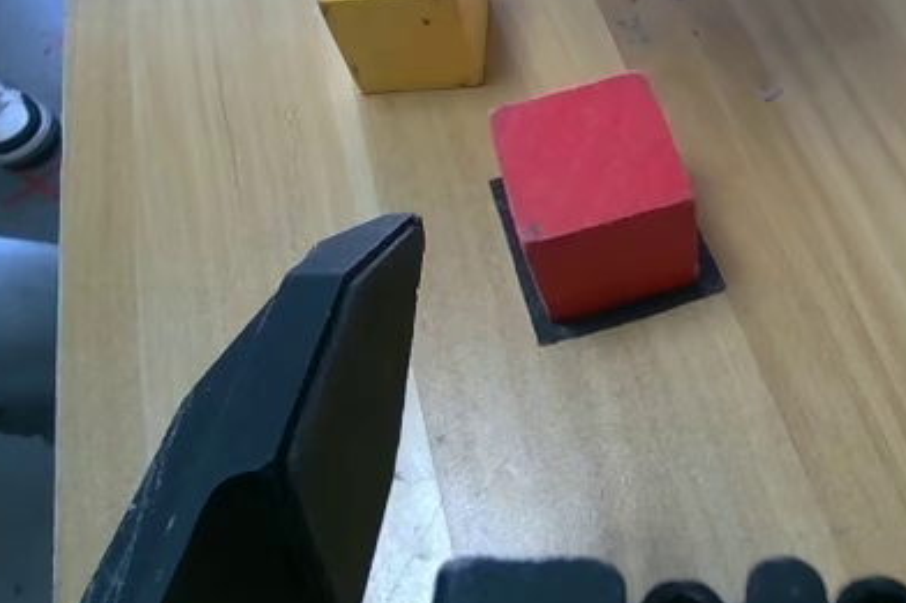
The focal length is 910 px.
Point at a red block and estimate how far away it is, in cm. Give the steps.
Position in the image: (602, 199)
Edge pixels: (570, 90), (629, 301)
Span in the image = √((629 - 570)² + (301 - 90)²) = 219 px
Real span ≈ 5.5 cm
Depth = focal length × real span / span in the image = 910 × 5.5 / 219 = 22.9 cm
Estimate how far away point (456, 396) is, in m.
0.23
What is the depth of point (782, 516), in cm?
20.2
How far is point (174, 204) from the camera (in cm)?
26.7
